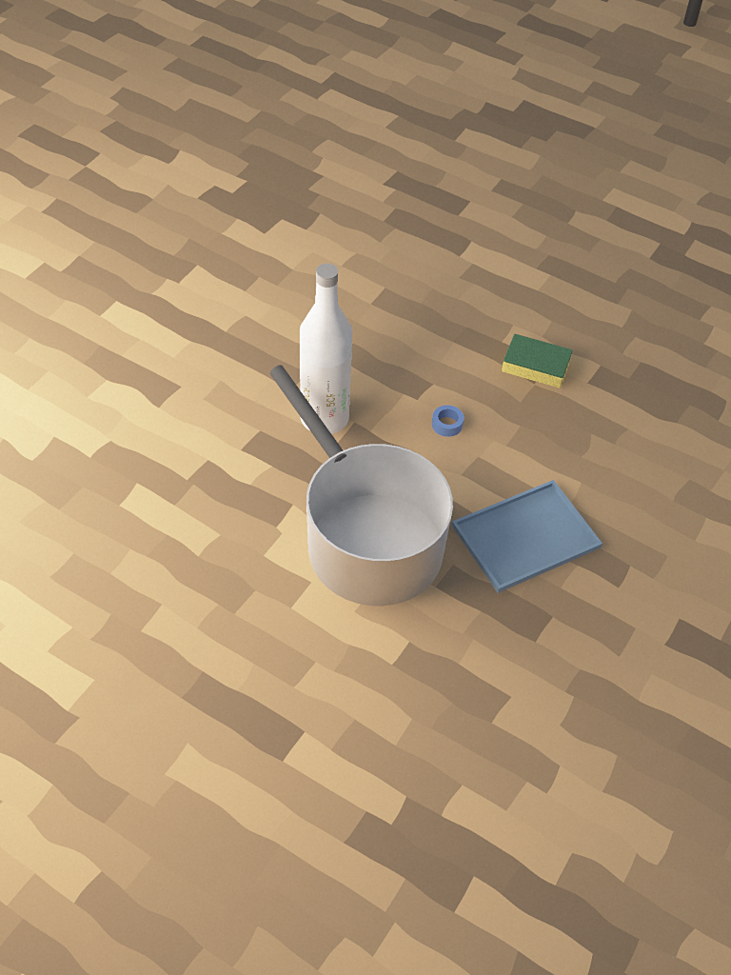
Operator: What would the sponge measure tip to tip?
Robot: 0.1 meters
